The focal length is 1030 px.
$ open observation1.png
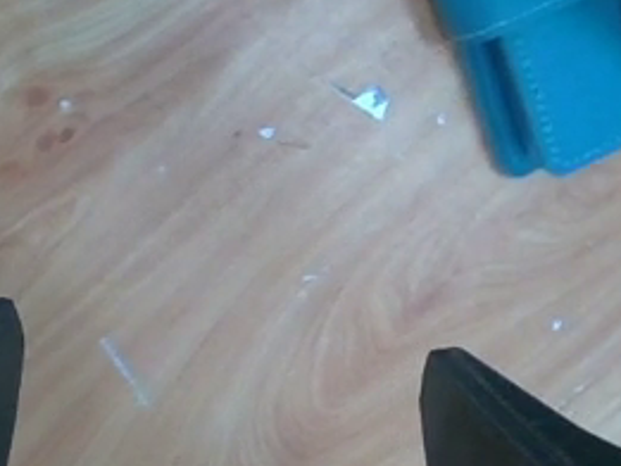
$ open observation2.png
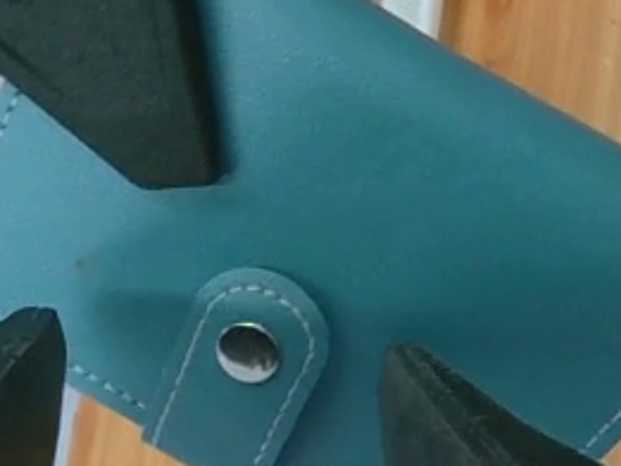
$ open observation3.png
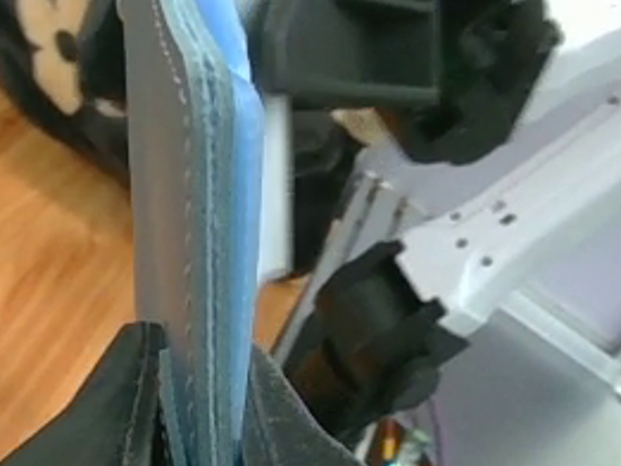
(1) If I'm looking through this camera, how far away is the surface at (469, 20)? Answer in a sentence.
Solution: The camera sees the surface at (469, 20) at a depth of 14.6 inches.
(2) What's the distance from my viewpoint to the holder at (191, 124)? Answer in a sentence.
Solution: The holder at (191, 124) is at a depth of 4.1 inches.
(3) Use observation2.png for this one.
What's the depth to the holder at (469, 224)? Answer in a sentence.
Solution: By my estimate, the holder at (469, 224) is 5.5 inches from the camera.
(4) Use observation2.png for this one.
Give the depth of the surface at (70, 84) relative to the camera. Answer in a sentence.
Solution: The camera is separated from the surface at (70, 84) by 5.5 inches.
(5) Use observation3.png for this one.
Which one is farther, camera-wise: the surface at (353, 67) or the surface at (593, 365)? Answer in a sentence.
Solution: Of the surface at (353, 67) and the surface at (593, 365), the more distant from the viewpoint is the surface at (593, 365).
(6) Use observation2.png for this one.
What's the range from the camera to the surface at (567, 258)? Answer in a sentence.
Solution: The surface at (567, 258) sits 5.5 inches from the camera.
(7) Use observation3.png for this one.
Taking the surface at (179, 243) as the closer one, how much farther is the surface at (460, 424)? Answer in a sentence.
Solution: With the surface at (179, 243) set to zero depth, the surface at (460, 424) sits at 27.2 inches.
